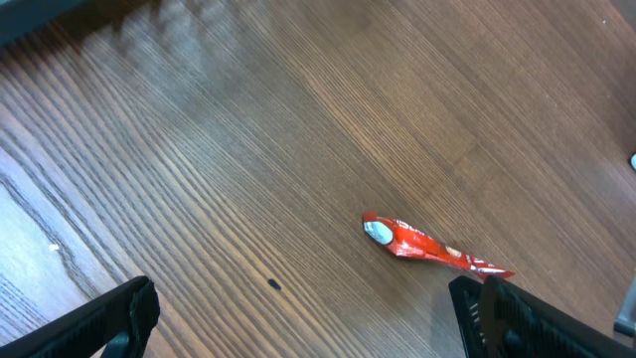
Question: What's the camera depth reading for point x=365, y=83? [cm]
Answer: 31.1 cm

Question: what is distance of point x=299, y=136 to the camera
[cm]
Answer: 29.0 cm

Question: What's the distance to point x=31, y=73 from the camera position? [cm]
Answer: 24.9 cm

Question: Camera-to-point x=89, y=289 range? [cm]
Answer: 24.1 cm

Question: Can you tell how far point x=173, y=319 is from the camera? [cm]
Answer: 25.1 cm

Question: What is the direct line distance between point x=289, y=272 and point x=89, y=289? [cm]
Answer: 15.2 cm

